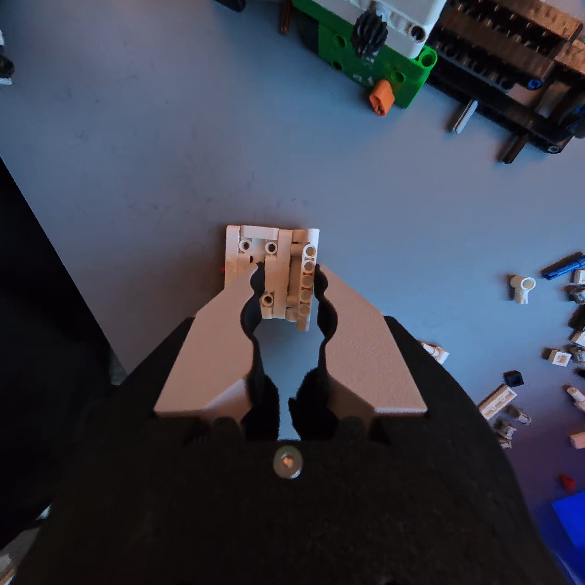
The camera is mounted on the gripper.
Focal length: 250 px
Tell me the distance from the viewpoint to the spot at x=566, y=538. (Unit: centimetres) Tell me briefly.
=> The spot at x=566, y=538 is at a depth of 16.8 cm.
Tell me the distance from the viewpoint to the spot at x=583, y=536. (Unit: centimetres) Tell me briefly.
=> The spot at x=583, y=536 is at a depth of 14.3 cm.
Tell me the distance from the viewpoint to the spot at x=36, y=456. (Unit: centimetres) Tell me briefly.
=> The spot at x=36, y=456 is at a depth of 19.4 cm.
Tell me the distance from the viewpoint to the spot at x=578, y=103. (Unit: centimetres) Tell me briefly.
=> The spot at x=578, y=103 is at a depth of 11.1 cm.
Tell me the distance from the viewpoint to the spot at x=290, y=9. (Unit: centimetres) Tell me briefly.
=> The spot at x=290, y=9 is at a depth of 12.9 cm.
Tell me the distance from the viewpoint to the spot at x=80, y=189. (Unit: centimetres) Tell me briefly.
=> The spot at x=80, y=189 is at a depth of 16.0 cm.
